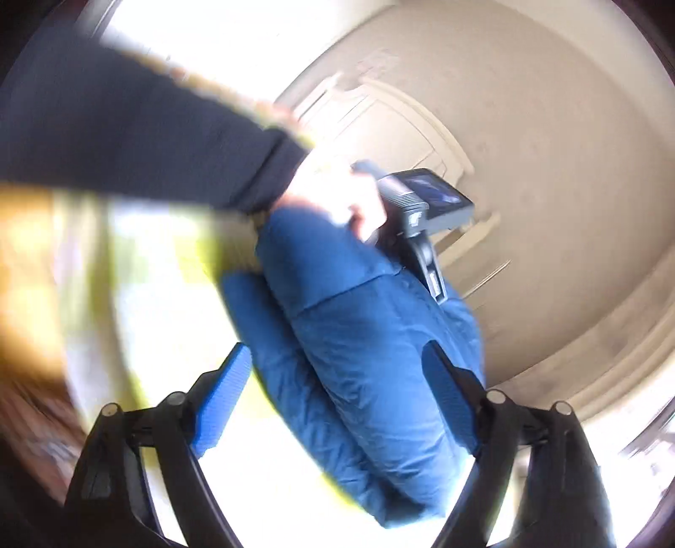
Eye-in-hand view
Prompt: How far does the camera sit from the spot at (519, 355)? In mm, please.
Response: 1028 mm

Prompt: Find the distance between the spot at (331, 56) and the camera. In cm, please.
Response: 160.2 cm

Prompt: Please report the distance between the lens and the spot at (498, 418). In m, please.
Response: 0.062 m

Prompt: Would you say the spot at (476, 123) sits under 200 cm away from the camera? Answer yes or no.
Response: Yes

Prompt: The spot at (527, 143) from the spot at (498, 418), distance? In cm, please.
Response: 152.0 cm

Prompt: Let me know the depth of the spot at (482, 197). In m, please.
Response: 1.126 m

